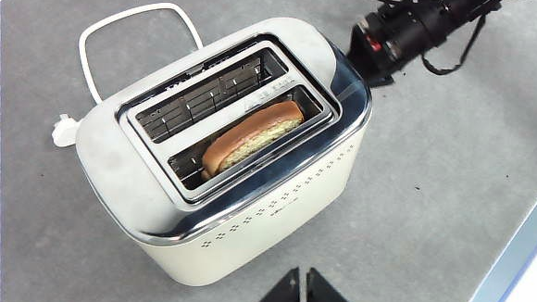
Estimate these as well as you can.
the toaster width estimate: 25 centimetres.
